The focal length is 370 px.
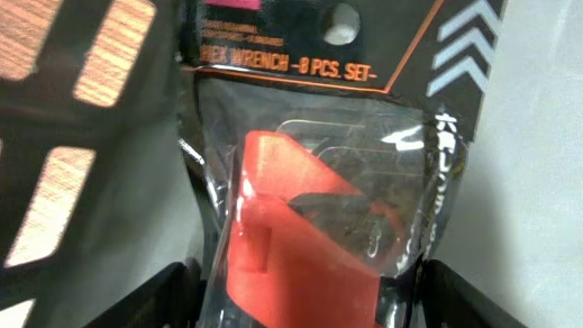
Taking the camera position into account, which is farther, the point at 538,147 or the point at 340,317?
the point at 538,147

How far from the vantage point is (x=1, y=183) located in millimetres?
66

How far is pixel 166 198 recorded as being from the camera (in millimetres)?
104

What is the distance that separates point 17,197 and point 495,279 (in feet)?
0.379

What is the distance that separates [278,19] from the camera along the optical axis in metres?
0.090

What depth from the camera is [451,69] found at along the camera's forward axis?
9.5 cm

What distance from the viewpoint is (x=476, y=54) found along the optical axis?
0.325 ft

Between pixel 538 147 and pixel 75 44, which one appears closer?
pixel 75 44

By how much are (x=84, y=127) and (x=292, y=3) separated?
0.182 feet

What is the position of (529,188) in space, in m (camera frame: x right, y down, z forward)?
(0.068, 0.007, 0.100)

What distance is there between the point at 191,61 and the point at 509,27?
0.090 meters

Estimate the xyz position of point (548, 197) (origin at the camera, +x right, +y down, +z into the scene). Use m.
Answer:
(0.073, 0.009, 0.100)

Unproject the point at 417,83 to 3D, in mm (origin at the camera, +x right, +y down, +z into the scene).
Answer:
(33, -21, 92)

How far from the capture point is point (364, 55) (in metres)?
0.091

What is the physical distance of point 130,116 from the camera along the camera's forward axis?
88mm

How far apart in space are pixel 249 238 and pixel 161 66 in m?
0.048

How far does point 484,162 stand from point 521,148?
0.037ft

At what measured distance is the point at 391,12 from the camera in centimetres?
9.2

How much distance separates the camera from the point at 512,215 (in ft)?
0.329

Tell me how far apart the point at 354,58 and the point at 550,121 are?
0.061 metres
